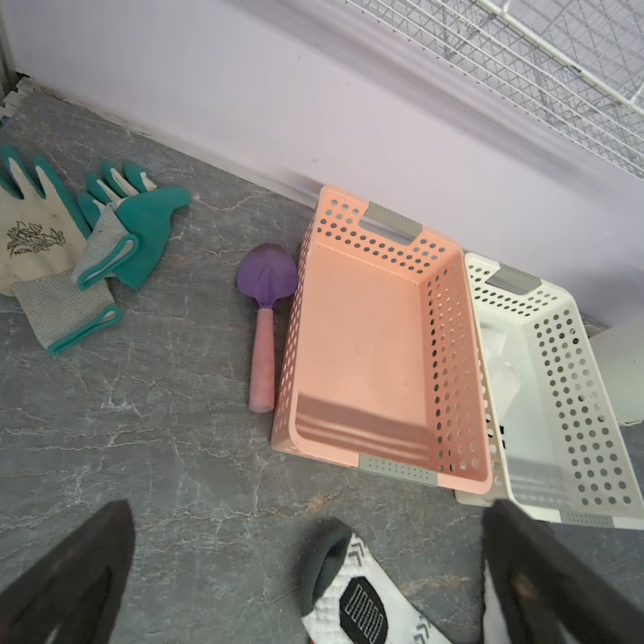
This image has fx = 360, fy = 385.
Putting the purple trowel and the teal gloves in a lunchbox without changing their sideways order in the image, on which side does the teal gloves end up: left or right?
=> Left
Suppose the teal gloves got nudged directly away from the purple trowel. Would it move to the right or left in the image?
=> Left
